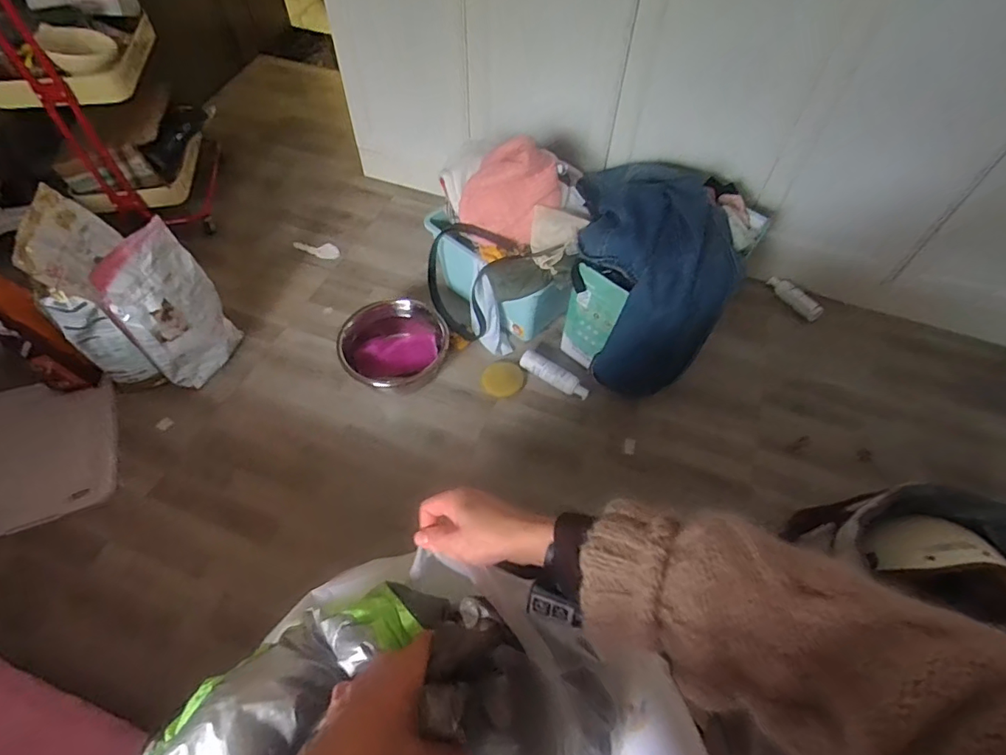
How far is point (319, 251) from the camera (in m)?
1.51
